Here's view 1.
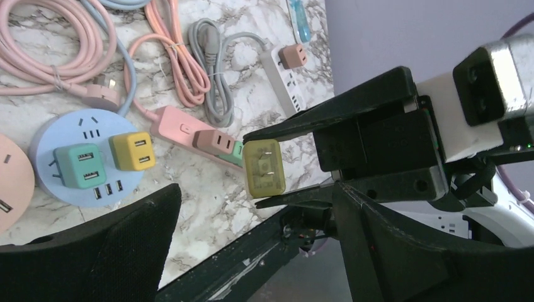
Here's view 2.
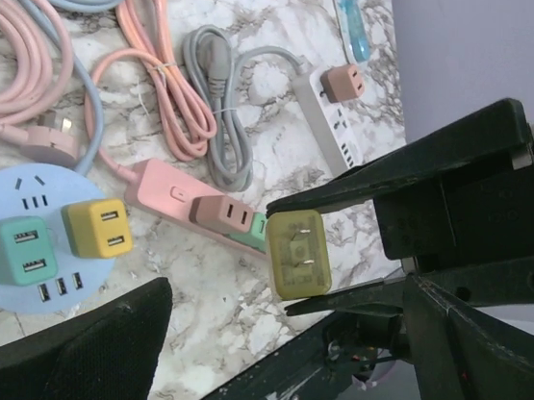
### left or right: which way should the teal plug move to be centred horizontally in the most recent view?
right

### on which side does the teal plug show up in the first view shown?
left

